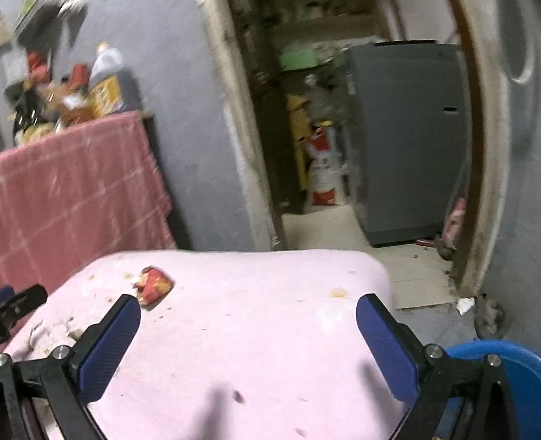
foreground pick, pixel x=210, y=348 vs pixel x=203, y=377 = pixel x=203, y=377
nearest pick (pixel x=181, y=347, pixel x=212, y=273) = pixel x=181, y=347
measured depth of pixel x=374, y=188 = 948 mm
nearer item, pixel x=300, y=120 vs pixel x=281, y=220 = pixel x=281, y=220
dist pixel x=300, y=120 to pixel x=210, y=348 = 1430 mm
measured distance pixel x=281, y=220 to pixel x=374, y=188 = 422 mm
